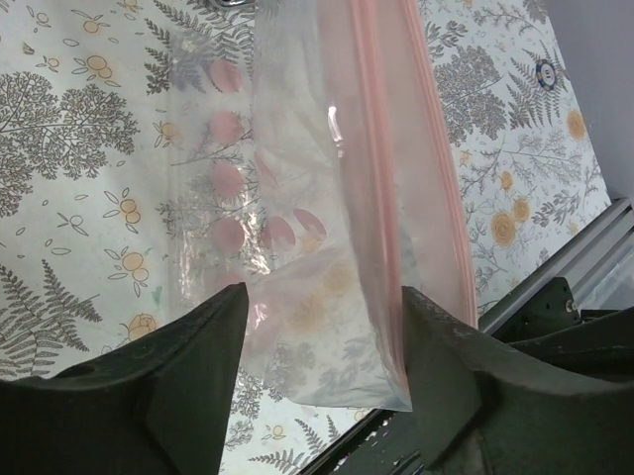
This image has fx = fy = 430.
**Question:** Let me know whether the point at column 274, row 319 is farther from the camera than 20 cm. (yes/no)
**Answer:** Yes.

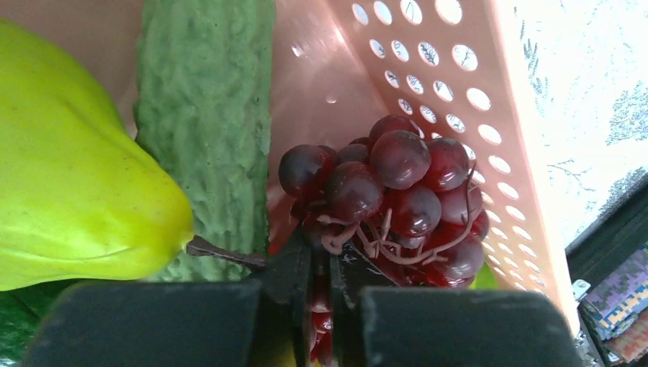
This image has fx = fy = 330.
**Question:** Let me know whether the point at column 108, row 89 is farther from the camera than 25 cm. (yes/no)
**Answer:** No.

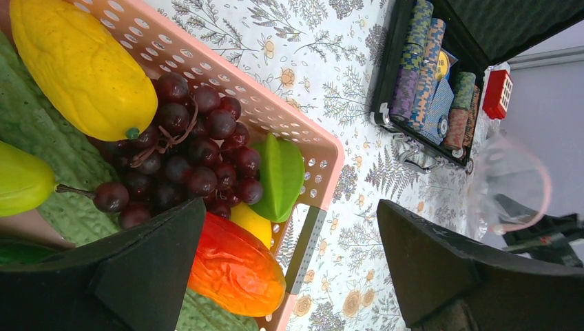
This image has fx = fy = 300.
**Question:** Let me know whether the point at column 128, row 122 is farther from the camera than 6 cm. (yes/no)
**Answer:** Yes.

